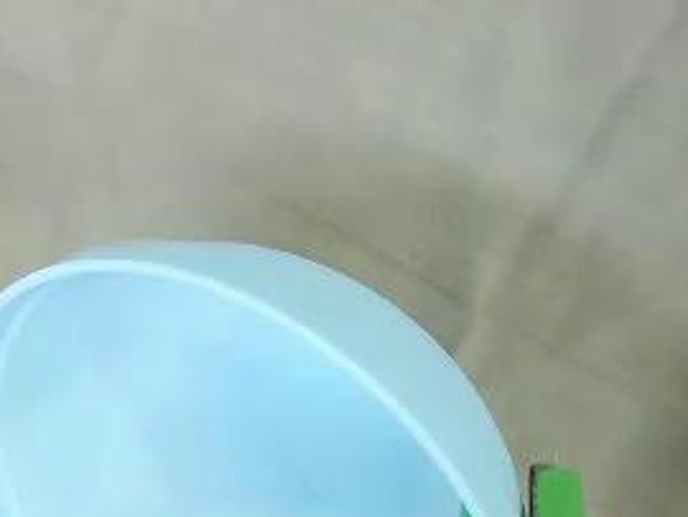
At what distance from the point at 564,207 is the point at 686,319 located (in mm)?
38

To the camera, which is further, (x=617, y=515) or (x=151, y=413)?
(x=617, y=515)

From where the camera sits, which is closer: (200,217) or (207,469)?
(207,469)

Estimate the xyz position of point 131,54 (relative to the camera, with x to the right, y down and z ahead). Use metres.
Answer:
(-0.053, -0.050, 0.222)

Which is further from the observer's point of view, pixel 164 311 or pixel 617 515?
pixel 617 515

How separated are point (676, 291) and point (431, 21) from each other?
0.266 feet

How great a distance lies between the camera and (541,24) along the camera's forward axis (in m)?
0.190

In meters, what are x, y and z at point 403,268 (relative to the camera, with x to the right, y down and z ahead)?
(0.014, 0.002, 0.215)

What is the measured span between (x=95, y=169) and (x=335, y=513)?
4.43 inches

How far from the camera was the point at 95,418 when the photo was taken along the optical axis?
17.4cm

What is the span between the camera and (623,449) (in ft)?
0.691

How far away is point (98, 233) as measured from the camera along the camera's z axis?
238mm

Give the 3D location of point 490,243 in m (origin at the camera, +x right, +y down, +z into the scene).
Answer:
(0.033, -0.003, 0.207)

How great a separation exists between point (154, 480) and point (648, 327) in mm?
113

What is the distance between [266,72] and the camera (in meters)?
0.212

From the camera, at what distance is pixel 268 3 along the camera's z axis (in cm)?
20.7

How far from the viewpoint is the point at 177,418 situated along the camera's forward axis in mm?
174

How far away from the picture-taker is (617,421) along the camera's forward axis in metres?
0.209

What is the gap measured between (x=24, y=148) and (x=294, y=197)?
0.259 feet

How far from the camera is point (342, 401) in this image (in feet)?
0.528

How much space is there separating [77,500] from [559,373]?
11.1 cm
